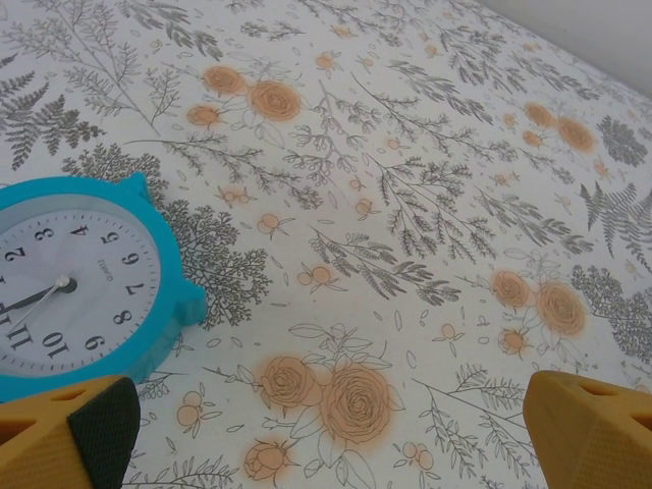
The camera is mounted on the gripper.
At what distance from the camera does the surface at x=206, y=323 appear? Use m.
0.222 m
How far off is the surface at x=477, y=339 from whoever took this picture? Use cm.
26.2 cm
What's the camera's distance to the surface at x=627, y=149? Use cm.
39.9 cm
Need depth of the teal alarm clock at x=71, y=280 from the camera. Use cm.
18.7 cm
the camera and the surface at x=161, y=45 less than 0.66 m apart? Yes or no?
Yes
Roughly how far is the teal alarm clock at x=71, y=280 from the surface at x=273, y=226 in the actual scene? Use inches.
4.6 in
